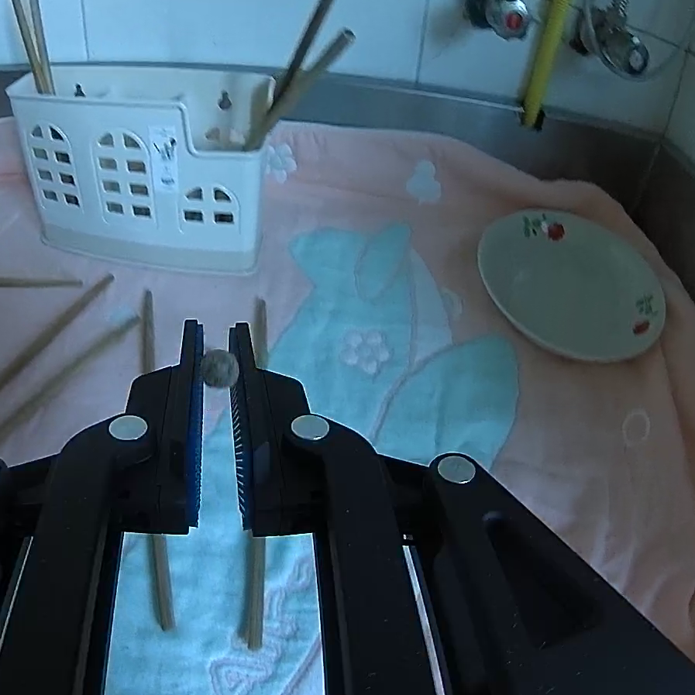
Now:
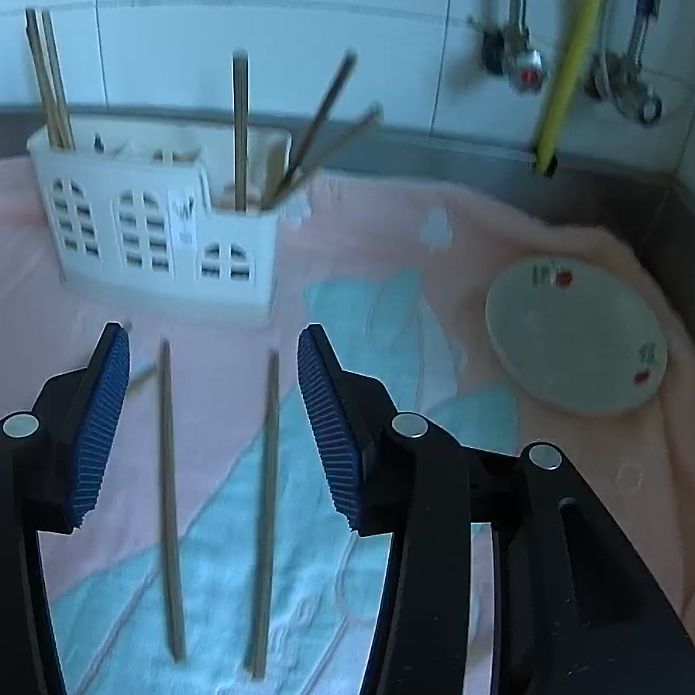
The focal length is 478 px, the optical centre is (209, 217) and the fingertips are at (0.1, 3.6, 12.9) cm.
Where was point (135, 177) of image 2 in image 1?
[116, 116]
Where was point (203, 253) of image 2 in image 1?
[185, 198]
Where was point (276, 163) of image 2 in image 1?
[259, 103]
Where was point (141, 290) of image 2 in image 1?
[123, 240]
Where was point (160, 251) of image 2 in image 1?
[141, 197]
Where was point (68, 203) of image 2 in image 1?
[47, 150]
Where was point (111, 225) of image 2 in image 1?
[92, 170]
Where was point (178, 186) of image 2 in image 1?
[159, 125]
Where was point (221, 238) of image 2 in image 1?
[204, 181]
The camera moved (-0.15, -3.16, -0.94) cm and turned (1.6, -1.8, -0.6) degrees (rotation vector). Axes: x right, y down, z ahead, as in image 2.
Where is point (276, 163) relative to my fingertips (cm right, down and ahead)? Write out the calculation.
Match in image 1: (259, 103)
Lens distortion: small
Without the rotation = (259, 103) rotated by (-1.6, 1.8, 0.6) degrees = (275, 117)
Parallax in y = 117 - 163 = -46 px
Pixels from centre = 117 - 217 = -100 px
Depth = (focal length * move down - pixels from centre * move ahead) / parallax = (478 * (-3.16) - (-100) * (-0.94)) / (-46) = (-1510.48 - 94) / (-46) = -1604.48 / (-46) = 34.9 cm
Right of the camera = (x - centre x) * depth / focal length = (276 - 209) * 34.9 / 478 = 4.9 cm
Down from the camera = (y - centre y) * depth / focal length = (163 - 217) * 34.9 / 478 = -3.9 cm
Offset = (right, down, depth) - fingertips = (4.9, -3.9, 34.9) - (0.1, 3.6, 12.9) = (4.8, -7.5, 22.0) cm
Between the fingers? no
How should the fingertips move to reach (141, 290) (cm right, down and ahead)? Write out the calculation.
Match in image 1: (123, 240)
Lens distortion: small
Without the rotation = (123, 240) rotated by (-1.6, 1.8, 0.6) degrees = (138, 252)
Parallax in y = 252 - 290 = -38 px
Pixels from centre = 252 - 217 = 35 px
Depth = (focal length * move down - pixels from centre * move ahead) / parallax = (478 * (-3.16) - 35 * (-0.94)) / (-38) = (-1510.48 - (-32.9)) / (-38) = -1477.58 / (-38) = 38.9 cm
Right of the camera = (x - centre x) * depth / focal length = (141 - 209) * 38.9 / 478 = -5.5 cm
Down from the camera = (y - centre y) * depth / focal length = (290 - 217) * 38.9 / 478 = 5.9 cm
Offset = (right, down, depth) - fingertips = (-5.5, 5.9, 38.9) - (0.1, 3.6, 12.9) = (-5.6, 2.3, 26.0) cm
Between the fingers? no
